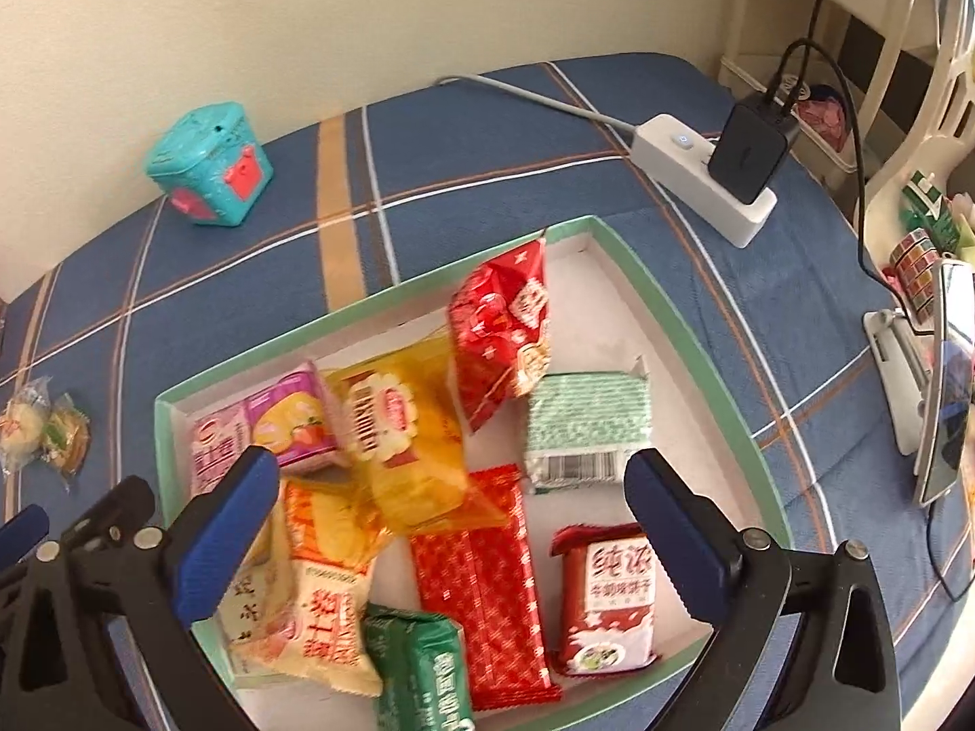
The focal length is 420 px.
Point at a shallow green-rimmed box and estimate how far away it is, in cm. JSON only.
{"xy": [608, 324], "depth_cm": 22.7}
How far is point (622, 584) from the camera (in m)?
0.14
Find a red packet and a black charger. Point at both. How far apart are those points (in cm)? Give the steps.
Red packet: at (501, 324), depth ≈ 17.1 cm
Black charger: at (752, 149), depth ≈ 19.0 cm
Offset across the image ≈ 20.0 cm
Depth offset = 19.0 − 17.1 = 1.9 cm
Distance = √(offset across the image² + depth offset²) = √(20.0² + 1.9²) = 20.1 cm
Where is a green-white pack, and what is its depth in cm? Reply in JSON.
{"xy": [587, 419], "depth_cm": 17.8}
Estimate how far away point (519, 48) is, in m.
0.36
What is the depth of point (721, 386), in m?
0.17
